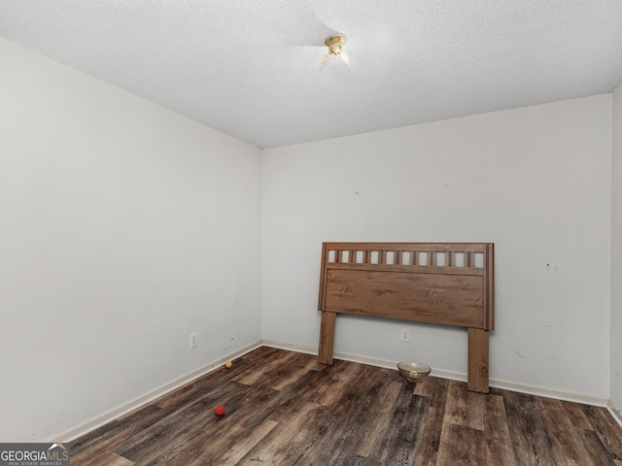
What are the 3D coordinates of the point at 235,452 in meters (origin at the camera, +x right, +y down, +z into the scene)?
(-0.44, 1.28, 1.86)

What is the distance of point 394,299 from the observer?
2.97 meters

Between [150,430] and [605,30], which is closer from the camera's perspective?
[605,30]

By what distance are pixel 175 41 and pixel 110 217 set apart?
4.08ft

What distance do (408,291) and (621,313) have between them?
1.43 m

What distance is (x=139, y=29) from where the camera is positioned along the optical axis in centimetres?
166

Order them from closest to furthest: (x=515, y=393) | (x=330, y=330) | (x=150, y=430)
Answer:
(x=150, y=430)
(x=515, y=393)
(x=330, y=330)

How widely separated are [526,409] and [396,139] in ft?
8.05

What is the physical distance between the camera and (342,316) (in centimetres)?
332

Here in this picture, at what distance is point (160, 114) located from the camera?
8.52 ft

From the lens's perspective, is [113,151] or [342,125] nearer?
[113,151]

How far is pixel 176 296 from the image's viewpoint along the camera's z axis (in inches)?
107

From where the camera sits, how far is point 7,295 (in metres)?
1.73

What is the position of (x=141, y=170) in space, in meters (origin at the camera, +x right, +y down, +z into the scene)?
(-1.29, -0.48, 2.45)

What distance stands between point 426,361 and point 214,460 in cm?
197

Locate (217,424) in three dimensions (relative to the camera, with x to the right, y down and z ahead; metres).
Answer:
(-0.63, 1.29, 2.15)

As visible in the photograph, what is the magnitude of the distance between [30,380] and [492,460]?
265 cm

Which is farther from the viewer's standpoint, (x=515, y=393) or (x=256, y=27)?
(x=515, y=393)

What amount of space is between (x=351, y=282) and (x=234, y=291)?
4.01 ft

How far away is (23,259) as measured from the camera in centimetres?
179

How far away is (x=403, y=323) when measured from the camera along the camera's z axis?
9.98 feet

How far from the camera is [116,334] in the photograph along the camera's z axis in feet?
7.39

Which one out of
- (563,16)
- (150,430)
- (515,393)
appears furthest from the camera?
(515,393)
